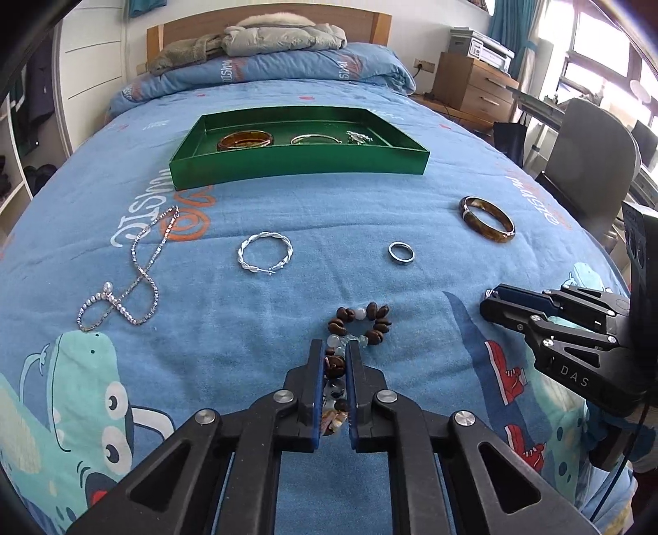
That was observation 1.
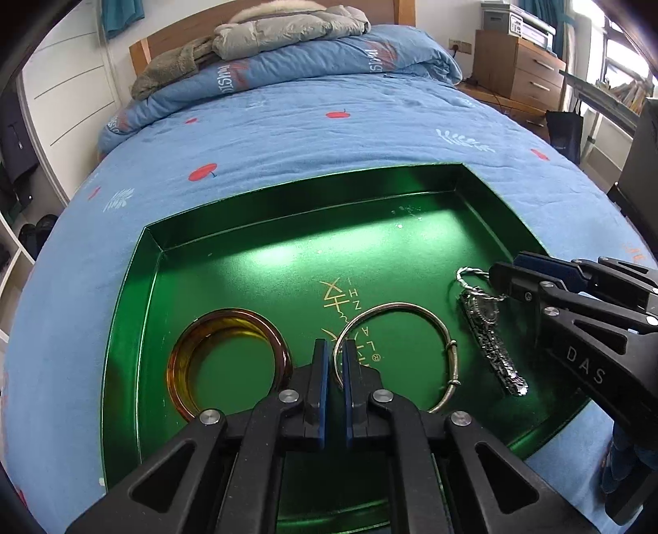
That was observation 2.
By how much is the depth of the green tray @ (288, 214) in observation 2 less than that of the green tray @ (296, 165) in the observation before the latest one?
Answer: 40 mm
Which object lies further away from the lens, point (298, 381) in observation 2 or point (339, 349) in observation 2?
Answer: point (339, 349) in observation 2
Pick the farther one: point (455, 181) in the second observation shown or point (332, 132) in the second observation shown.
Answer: point (332, 132) in the second observation shown
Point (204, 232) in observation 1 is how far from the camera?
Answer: about 185 mm
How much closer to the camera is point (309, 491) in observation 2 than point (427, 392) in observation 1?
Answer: 38 mm
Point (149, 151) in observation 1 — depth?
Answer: about 299 mm
